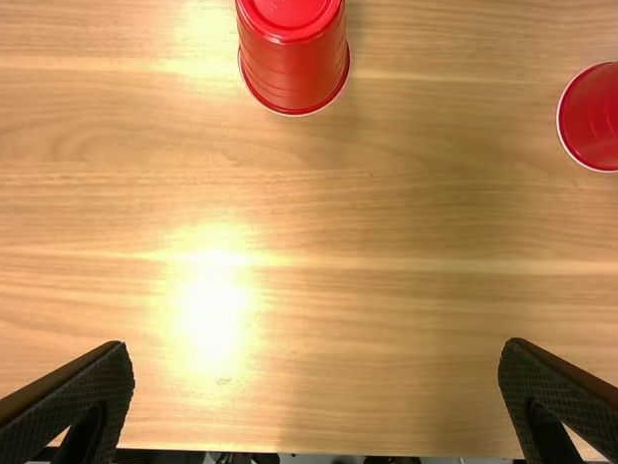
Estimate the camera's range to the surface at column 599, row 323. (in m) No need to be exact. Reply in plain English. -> The camera sees the surface at column 599, row 323 at a depth of 0.35m.
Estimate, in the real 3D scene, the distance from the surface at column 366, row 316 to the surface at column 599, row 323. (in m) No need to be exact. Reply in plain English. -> From the surface at column 366, row 316 to the surface at column 599, row 323 it is 0.22m.
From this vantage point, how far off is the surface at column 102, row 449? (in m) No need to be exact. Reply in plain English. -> The photo places the surface at column 102, row 449 at a depth of 0.07m.
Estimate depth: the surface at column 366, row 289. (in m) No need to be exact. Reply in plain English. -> The scene depth at the surface at column 366, row 289 is 0.35m.
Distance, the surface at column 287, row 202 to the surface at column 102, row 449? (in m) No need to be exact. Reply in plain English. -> The actual distance between the surface at column 287, row 202 and the surface at column 102, row 449 is close to 0.28m.
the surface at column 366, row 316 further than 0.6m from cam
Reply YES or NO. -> NO
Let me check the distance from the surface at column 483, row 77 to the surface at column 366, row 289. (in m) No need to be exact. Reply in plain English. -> As the crow flies, the surface at column 483, row 77 to the surface at column 366, row 289 is 0.21m.
